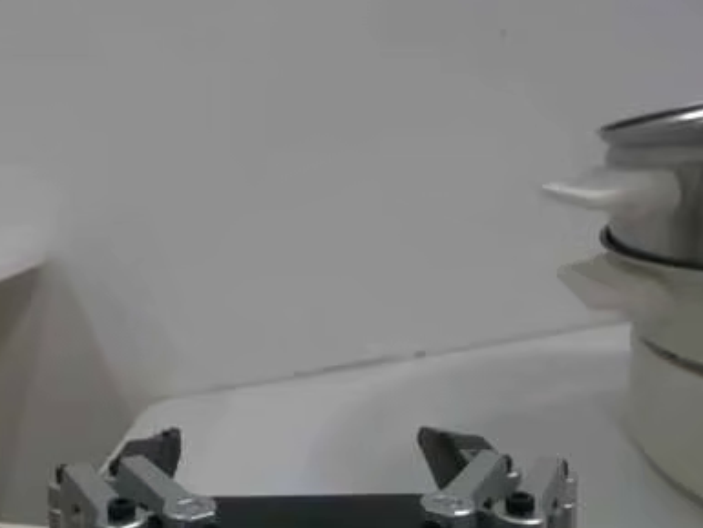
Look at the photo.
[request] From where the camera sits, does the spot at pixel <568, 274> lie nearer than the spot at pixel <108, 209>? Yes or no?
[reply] yes
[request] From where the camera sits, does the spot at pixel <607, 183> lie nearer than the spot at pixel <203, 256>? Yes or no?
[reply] yes
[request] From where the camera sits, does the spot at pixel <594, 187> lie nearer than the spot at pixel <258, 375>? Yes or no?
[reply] yes
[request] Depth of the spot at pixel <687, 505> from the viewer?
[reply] 386mm from the camera.
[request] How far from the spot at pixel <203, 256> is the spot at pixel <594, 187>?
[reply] Just about 453mm.
